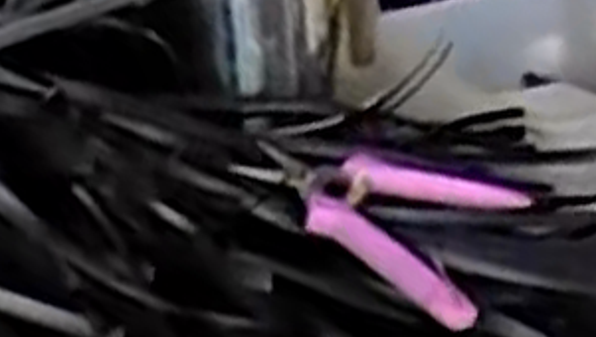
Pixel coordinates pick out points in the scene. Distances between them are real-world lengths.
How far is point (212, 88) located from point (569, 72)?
32.5cm

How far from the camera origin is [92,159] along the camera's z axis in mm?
614

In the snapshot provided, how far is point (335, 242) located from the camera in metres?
0.634

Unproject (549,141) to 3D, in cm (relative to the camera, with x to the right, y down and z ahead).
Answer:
(13.3, -1.4, 73.0)

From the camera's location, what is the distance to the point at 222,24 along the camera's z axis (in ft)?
2.462

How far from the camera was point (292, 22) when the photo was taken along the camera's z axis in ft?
2.580

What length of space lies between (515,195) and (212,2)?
0.608 feet

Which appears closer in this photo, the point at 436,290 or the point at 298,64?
the point at 436,290

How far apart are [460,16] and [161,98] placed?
0.326 meters

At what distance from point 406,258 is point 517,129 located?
0.464 ft

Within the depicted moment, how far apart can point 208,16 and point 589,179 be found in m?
0.218

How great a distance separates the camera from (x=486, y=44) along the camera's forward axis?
97.4 centimetres

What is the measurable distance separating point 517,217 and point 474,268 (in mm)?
52

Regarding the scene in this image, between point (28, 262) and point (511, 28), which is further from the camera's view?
point (511, 28)

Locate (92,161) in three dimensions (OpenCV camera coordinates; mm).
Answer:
(-89, -3, 614)

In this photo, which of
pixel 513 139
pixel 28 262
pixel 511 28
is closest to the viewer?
pixel 28 262

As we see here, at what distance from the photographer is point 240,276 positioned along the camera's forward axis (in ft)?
1.937

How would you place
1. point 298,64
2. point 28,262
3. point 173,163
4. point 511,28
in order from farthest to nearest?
point 511,28
point 298,64
point 173,163
point 28,262

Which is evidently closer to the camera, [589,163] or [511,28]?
[589,163]

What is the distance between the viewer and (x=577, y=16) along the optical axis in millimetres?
1032

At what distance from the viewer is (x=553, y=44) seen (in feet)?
3.304

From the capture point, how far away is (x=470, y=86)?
942 mm

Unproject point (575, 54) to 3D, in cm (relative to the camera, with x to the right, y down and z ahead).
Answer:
(20.3, -8.3, 100.9)
